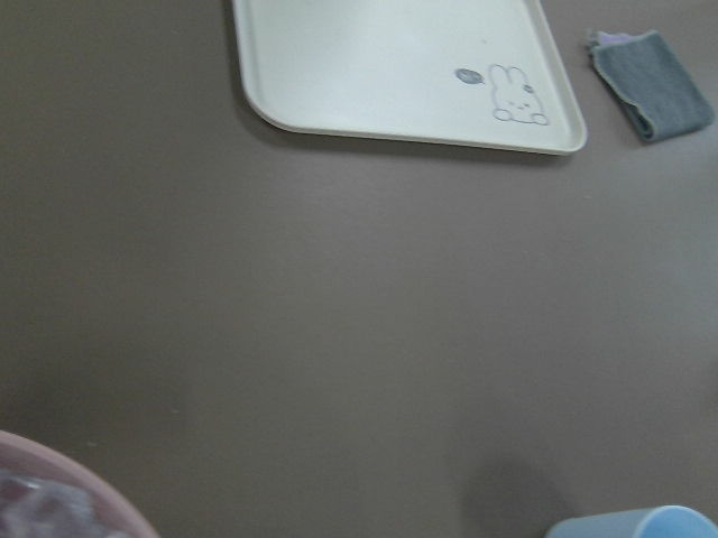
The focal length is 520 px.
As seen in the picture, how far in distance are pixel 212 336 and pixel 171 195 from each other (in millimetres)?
94

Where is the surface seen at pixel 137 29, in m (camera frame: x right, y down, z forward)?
(-0.154, -0.168, 0.361)

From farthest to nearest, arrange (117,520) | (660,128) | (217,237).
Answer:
(660,128) > (217,237) > (117,520)

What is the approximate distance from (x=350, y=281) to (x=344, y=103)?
0.145m

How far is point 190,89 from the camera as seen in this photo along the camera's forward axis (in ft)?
1.175

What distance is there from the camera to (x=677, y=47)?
612 mm

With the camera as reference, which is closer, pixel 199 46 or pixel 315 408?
pixel 315 408

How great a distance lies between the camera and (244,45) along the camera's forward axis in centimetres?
38.1

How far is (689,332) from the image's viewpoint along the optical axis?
44.0 centimetres

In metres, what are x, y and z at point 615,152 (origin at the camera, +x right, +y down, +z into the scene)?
(0.243, -0.113, 0.495)

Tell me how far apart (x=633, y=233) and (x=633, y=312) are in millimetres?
78

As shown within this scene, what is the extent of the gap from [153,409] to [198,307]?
0.061 meters

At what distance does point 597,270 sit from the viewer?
43.0 centimetres

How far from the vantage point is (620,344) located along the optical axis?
0.409m

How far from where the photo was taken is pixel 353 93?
0.405 m

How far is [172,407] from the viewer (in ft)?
0.922

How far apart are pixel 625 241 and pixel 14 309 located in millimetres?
453

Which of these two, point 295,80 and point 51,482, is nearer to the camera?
point 51,482

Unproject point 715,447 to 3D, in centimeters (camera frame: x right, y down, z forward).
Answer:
(27.7, 13.7, 40.4)

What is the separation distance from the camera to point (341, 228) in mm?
360

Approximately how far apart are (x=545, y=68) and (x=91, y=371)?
465 millimetres

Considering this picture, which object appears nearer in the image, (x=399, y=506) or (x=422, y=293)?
(x=399, y=506)

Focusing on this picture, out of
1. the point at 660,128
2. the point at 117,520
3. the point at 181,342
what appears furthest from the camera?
the point at 660,128
